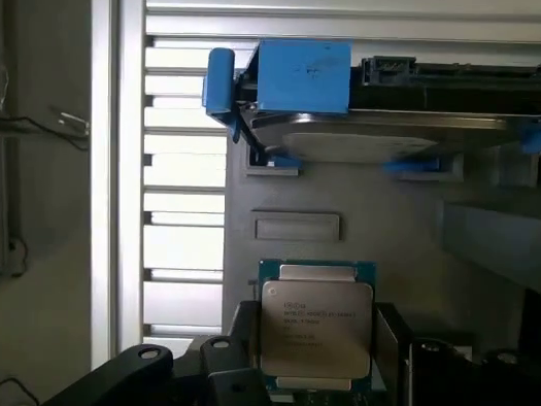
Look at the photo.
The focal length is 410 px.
Input: Please determine how far apart the point at (416, 259) and the point at (462, 318) are.
a. 0.050 metres b. 0.031 metres
Output: a. 0.050 metres
Input: Report the depth difference of the point at (80, 344) with respect to the point at (334, 72).
a. 1.896 metres b. 0.569 metres c. 1.039 metres
Output: c. 1.039 metres
Input: The point at (416, 259) — depth?
a. 0.265 metres b. 0.182 metres
Output: a. 0.265 metres
Input: Report the point-to-point distance between the point at (69, 166) and the point at (214, 221).
a. 1.926 metres b. 3.752 metres c. 7.311 metres d. 0.988 metres
Output: d. 0.988 metres
